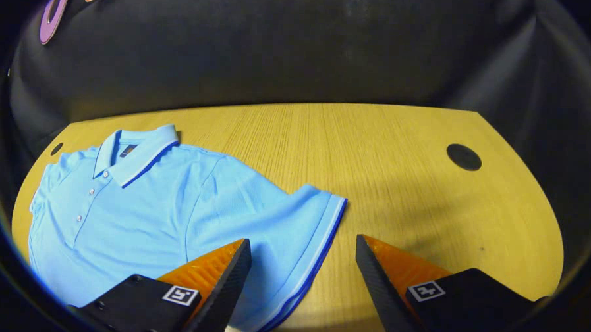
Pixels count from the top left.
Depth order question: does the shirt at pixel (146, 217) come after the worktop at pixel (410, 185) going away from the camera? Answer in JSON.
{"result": false}
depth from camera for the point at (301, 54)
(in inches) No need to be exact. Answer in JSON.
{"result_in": 10}
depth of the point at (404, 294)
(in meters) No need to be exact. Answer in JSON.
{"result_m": 0.07}
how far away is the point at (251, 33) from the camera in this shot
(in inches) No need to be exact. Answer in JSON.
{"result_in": 9}
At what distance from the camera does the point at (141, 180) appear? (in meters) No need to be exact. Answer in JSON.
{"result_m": 0.20}
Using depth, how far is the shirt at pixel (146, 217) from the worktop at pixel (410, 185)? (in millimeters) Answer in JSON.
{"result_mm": 269}
